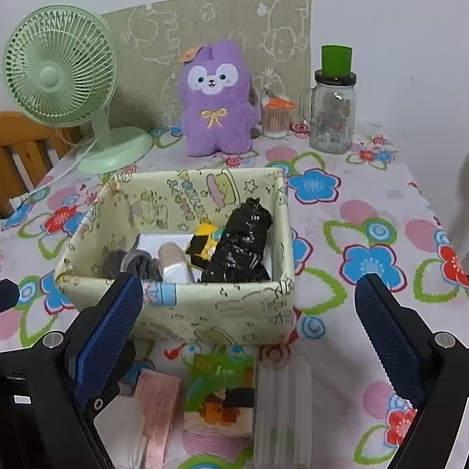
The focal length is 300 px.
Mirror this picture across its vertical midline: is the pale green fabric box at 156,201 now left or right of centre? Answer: right
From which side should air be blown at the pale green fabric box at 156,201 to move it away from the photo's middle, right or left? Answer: right
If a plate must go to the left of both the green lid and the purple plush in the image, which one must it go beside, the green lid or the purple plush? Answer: the purple plush
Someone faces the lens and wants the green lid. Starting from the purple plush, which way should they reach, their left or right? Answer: left
